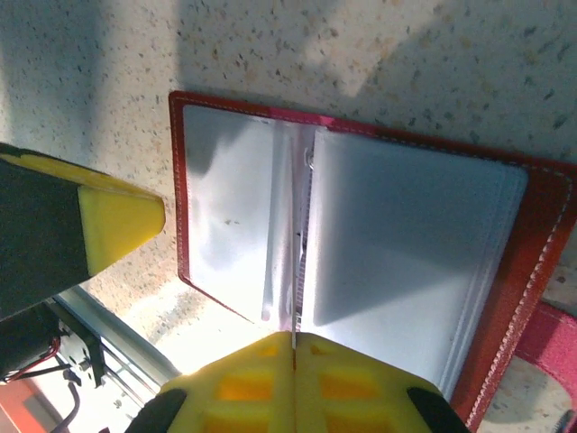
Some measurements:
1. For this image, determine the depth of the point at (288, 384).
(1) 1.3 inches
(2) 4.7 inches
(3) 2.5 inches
(3) 2.5 inches
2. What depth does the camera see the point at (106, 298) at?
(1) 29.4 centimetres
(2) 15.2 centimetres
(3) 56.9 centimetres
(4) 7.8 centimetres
(1) 29.4 centimetres
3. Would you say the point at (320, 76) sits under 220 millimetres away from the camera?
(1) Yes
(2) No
(1) Yes
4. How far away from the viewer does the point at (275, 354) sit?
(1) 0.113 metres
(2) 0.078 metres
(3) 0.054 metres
(2) 0.078 metres
